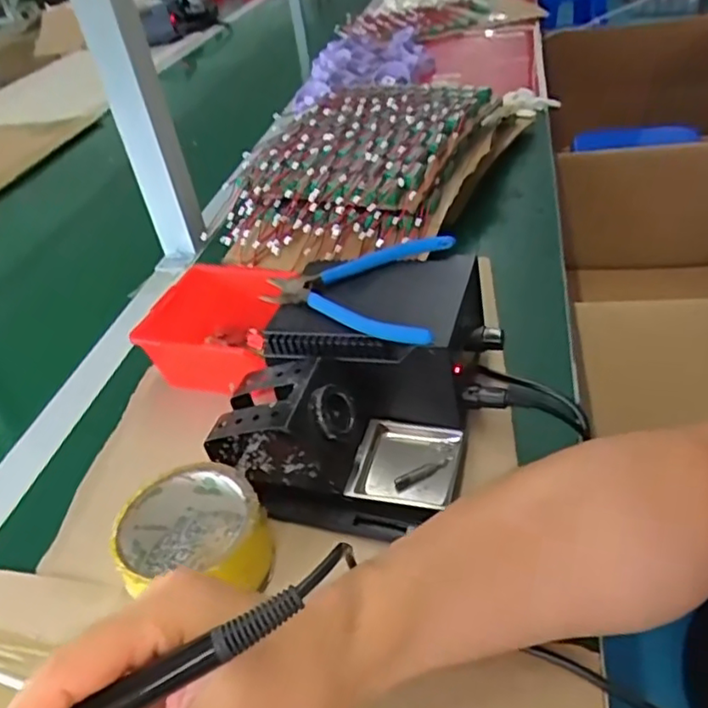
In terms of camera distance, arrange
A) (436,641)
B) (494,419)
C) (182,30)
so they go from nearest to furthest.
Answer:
(436,641) → (494,419) → (182,30)

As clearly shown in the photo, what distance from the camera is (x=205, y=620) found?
236 mm

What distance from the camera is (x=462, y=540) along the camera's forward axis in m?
0.301

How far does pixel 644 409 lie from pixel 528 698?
0.532 meters

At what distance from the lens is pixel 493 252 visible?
0.696m

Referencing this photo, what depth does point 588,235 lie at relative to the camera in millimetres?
1274

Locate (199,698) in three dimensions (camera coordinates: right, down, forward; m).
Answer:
(-0.056, 0.124, 0.225)

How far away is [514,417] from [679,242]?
1.068m

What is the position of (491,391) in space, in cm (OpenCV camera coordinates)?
(9.4, 2.6, 42.6)

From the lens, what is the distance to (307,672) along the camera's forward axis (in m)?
0.242

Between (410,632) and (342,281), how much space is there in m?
0.265

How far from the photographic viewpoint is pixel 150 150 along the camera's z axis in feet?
2.100

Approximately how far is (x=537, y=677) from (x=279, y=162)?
0.536 meters

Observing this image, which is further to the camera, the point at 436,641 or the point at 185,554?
the point at 185,554

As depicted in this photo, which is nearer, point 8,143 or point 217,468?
point 217,468

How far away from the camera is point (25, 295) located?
97.6 centimetres

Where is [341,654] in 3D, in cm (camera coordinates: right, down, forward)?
(-0.5, 12.3, 25.6)

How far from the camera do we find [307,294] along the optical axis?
1.500 ft

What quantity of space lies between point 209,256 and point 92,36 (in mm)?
257

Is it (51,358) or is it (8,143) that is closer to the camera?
(51,358)

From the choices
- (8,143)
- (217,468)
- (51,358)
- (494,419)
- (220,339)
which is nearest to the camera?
(217,468)

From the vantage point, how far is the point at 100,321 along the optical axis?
1035 mm

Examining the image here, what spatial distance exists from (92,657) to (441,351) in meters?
0.255
